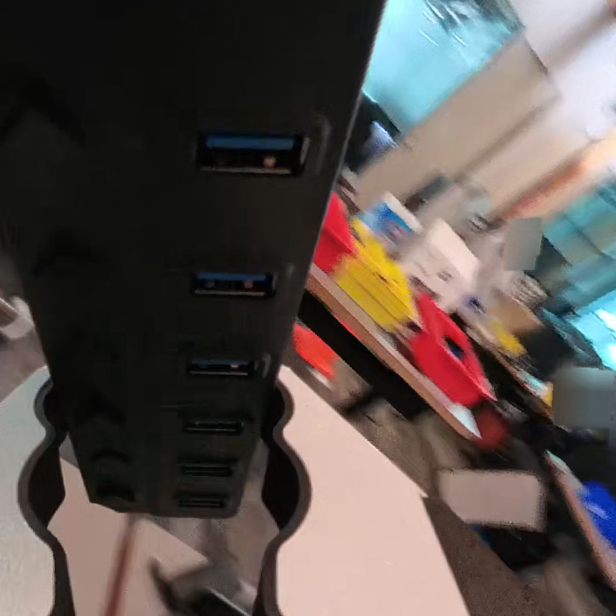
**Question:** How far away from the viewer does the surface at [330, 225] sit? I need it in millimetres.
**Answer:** 1771 millimetres

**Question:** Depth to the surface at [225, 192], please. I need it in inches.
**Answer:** 3 inches

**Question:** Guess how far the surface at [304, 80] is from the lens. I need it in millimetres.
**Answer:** 71 millimetres

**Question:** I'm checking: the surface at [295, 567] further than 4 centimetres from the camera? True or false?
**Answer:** true

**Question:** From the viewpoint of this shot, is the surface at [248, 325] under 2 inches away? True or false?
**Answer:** false

